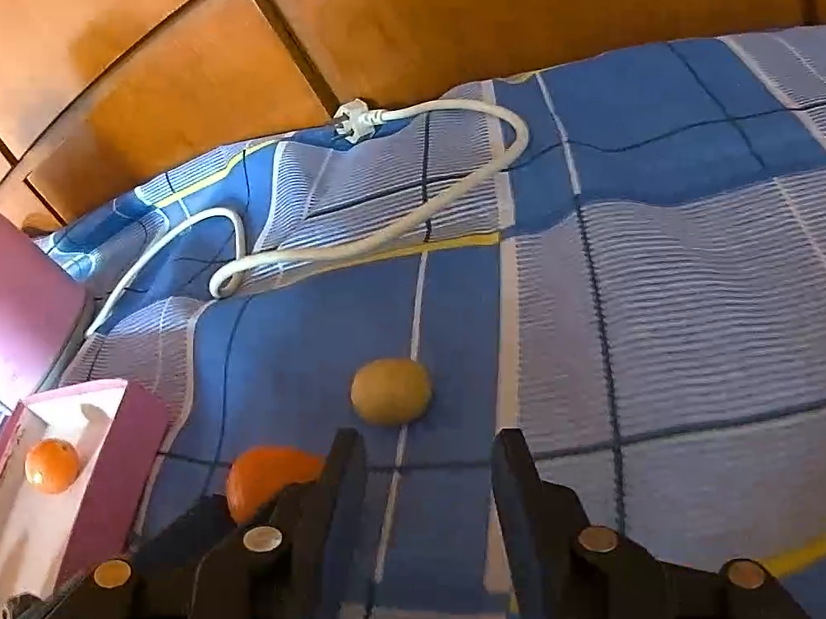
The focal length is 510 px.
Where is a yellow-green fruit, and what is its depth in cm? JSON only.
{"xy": [392, 390], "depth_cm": 17.9}
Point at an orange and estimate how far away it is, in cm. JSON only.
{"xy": [265, 478], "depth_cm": 15.3}
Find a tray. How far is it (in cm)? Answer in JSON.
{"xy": [117, 474], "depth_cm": 19.9}
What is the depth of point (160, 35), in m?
0.331
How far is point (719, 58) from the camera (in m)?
0.244
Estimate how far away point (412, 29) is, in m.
0.323
